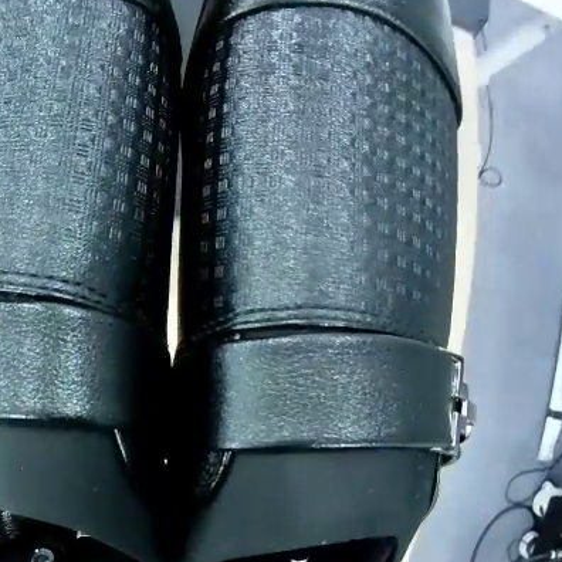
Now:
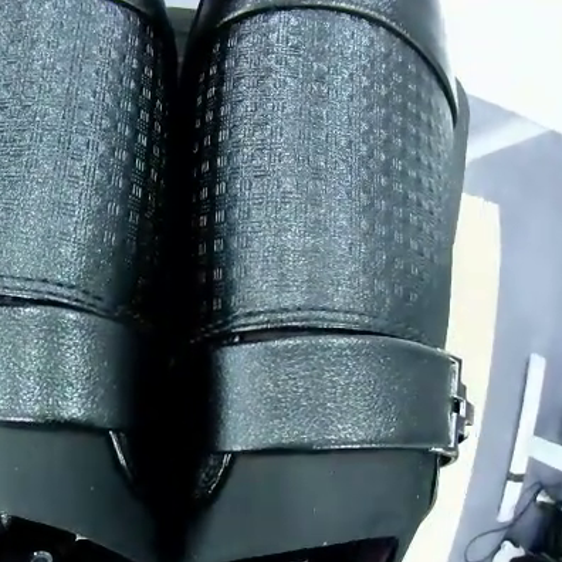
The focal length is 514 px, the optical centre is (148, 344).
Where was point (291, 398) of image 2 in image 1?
moved
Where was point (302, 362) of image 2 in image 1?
moved
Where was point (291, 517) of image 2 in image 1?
moved
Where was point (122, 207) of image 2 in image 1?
moved
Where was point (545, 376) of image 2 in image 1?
out of view
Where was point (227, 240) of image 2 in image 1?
moved
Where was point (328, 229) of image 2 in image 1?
moved
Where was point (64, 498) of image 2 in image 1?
moved
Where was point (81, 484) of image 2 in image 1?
moved
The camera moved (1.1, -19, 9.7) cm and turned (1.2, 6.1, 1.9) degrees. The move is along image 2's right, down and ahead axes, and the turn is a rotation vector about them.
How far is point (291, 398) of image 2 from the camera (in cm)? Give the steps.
Same point in image 1: it moved, so can't triangulate
Depth by eye ~ 9.5 cm
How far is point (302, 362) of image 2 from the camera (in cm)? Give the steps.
Same point in image 1: it moved, so can't triangulate
Depth by eye ~ 9.5 cm
